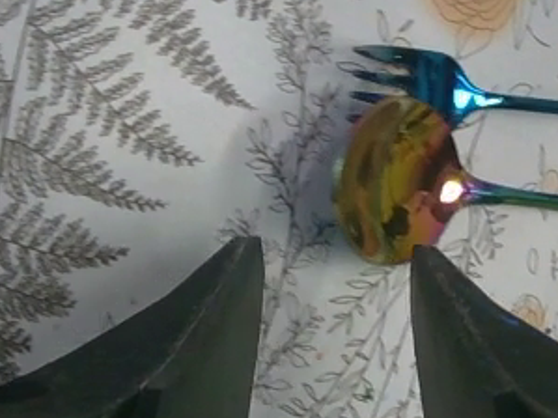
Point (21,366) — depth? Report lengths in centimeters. 15.5 centimeters
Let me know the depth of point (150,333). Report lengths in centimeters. 9.6 centimeters
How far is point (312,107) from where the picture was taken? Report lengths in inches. 7.1 inches
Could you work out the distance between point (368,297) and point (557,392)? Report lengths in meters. 0.125 meters
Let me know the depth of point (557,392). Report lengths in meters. 0.073 meters
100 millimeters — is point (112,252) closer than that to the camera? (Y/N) N
